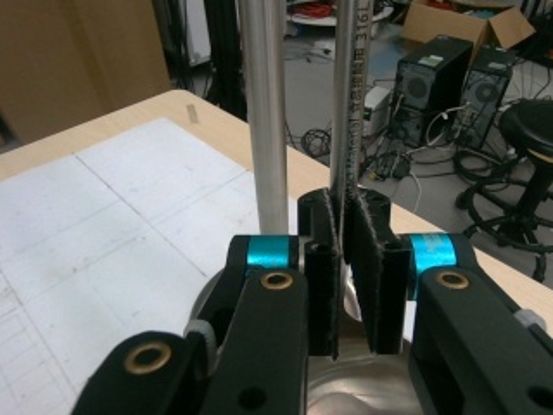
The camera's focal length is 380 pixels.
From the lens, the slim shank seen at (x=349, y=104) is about 0.09 m away.
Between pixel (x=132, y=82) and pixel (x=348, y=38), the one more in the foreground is pixel (x=348, y=38).
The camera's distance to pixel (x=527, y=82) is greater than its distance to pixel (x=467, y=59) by 0.57 m.
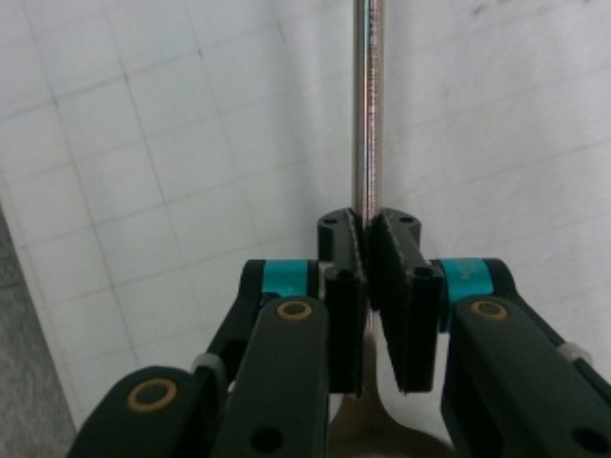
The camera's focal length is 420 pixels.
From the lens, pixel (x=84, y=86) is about 0.13 m away.
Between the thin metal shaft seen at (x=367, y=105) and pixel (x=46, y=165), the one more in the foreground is the thin metal shaft seen at (x=367, y=105).
